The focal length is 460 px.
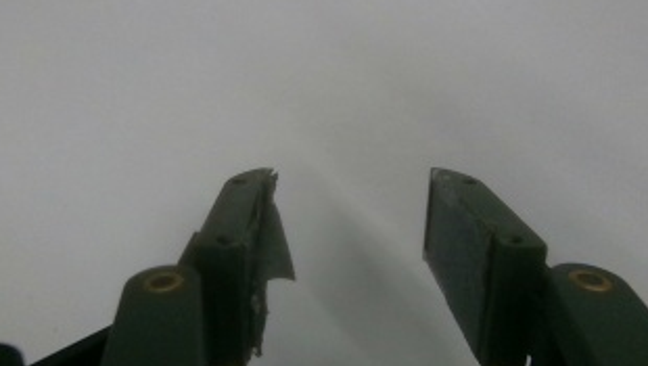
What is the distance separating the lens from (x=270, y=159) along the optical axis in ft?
0.468

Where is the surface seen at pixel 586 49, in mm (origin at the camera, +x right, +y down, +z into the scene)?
(93, -48, 163)

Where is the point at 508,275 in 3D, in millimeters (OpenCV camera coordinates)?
(29, 14, 73)

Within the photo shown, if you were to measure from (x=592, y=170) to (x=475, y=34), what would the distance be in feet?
0.198

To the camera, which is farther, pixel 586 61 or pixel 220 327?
pixel 586 61

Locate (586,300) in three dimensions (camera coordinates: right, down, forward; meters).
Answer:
(0.036, 0.016, 0.064)

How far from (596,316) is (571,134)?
4.29 inches

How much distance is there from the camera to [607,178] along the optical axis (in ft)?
0.491

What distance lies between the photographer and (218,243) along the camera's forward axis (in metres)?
0.073

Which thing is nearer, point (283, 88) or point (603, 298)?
point (603, 298)

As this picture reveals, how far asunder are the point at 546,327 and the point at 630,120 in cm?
12.0

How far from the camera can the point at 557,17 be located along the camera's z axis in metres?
0.166

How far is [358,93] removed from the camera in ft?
0.505

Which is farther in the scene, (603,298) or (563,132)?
(563,132)

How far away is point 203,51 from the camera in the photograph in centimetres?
15.6

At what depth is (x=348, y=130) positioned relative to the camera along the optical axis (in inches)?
5.91

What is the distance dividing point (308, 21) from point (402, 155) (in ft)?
0.193

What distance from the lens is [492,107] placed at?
0.154 meters

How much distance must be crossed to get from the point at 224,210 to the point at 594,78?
0.141m

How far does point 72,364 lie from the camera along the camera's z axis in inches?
2.47
